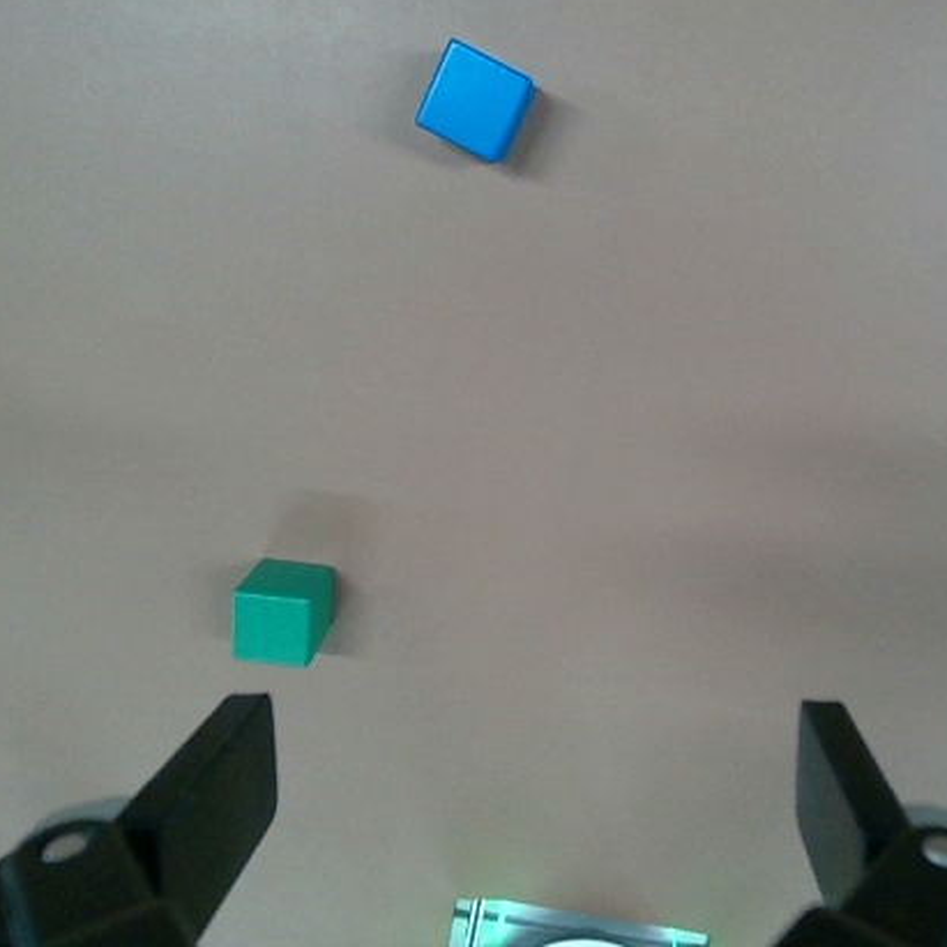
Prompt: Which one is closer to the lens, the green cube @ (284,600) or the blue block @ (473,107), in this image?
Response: blue block

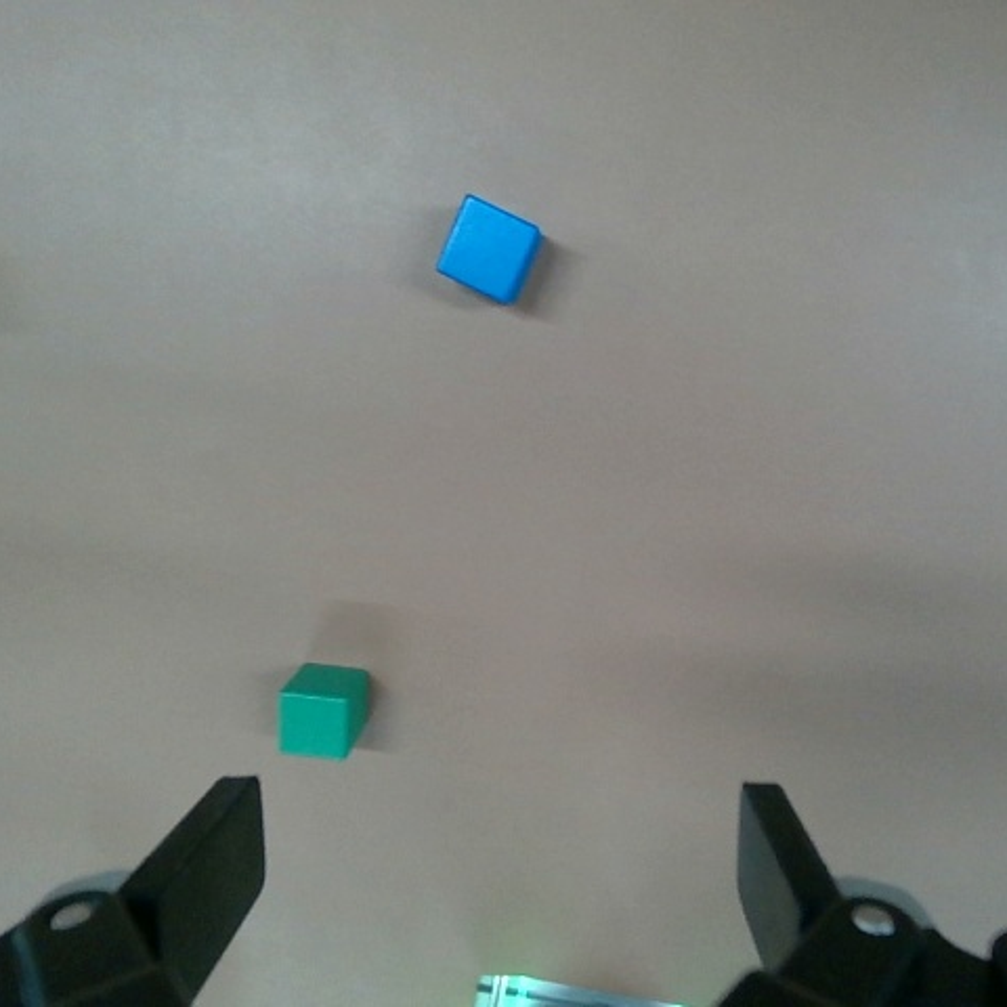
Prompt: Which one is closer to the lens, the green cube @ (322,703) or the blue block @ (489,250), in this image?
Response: blue block

